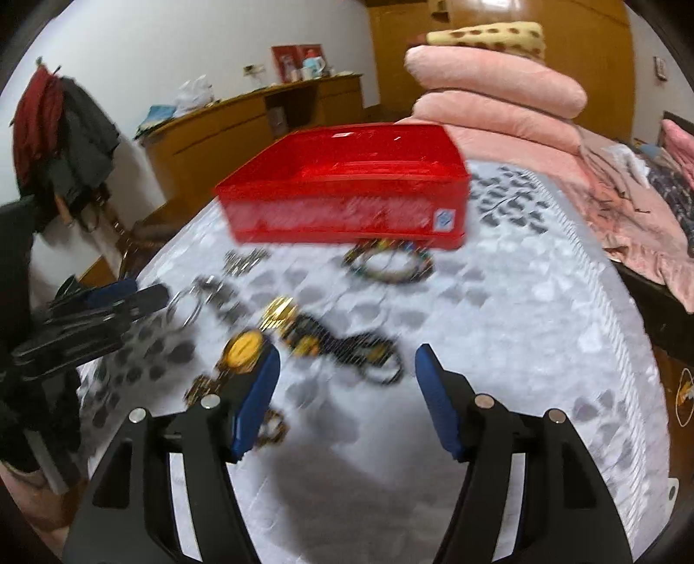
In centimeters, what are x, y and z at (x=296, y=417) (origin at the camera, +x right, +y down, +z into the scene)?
(-3.0, 7.7, 13.9)

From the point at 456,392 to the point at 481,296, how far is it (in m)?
0.125

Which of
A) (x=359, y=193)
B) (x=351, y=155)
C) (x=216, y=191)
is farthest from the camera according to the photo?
(x=351, y=155)

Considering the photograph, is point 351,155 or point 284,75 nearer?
point 351,155

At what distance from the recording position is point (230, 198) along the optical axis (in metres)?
0.234

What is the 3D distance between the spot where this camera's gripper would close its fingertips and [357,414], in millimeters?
38

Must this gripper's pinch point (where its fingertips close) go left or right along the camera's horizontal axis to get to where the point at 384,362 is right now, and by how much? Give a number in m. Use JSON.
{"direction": "right", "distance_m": 0.021}

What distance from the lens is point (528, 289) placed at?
18.1cm

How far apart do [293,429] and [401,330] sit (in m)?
0.094

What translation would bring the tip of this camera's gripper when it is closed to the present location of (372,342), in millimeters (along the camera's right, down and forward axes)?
(14, -1, 31)

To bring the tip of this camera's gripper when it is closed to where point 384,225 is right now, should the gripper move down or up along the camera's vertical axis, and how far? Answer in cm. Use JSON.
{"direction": "up", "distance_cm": 8.7}

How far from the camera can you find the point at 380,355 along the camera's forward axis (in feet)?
0.511

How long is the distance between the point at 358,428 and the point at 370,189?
0.170 meters

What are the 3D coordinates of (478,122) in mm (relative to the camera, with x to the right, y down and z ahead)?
(442, -549, 702)

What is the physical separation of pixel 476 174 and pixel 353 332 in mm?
315

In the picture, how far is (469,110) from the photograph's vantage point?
0.687 meters

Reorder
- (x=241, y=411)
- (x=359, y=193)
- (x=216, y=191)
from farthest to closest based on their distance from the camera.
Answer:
(x=216, y=191), (x=359, y=193), (x=241, y=411)

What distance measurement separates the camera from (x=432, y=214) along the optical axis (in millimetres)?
206

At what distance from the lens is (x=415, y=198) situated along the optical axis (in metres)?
0.199

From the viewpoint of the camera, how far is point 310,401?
0.478ft

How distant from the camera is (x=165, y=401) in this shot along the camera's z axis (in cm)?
14.8

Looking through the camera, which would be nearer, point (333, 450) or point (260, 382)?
point (260, 382)

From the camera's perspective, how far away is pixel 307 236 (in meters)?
0.250

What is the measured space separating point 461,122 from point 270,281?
884 millimetres

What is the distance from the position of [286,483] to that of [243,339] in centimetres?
10.2

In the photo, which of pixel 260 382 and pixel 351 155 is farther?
pixel 351 155

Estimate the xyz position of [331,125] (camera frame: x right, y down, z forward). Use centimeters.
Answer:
(-15.5, -145.2, 211.8)
